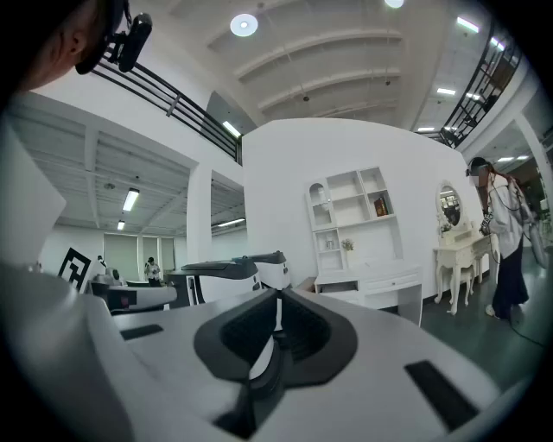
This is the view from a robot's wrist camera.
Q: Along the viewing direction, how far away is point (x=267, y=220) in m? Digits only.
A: 2.10
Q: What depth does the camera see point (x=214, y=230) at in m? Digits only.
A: 5.29
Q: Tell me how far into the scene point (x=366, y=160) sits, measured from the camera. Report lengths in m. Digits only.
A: 1.57
